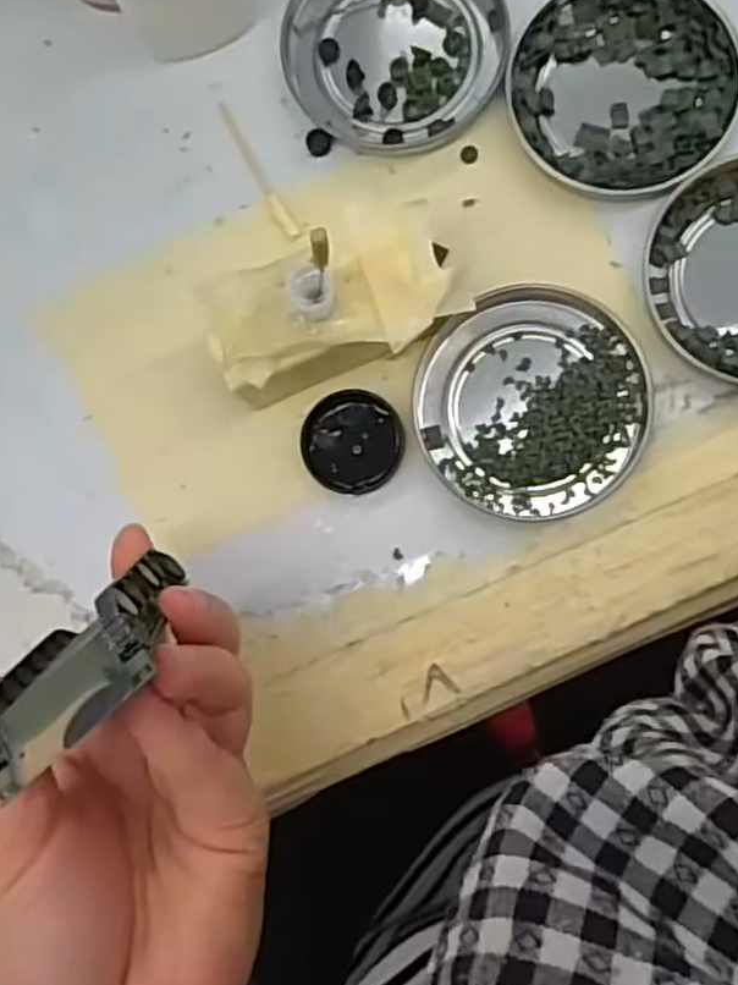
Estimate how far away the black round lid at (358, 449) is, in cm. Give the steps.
Edges: (353, 388), (353, 497)
Physical size ~ 3.8 cm
Size in the image = 497 - 388 = 109 px
Focal length ~ 840 px
Distance from the camera = focal length * physical size / size in the image = 840 * 3.8 / 109 = 29.3 cm
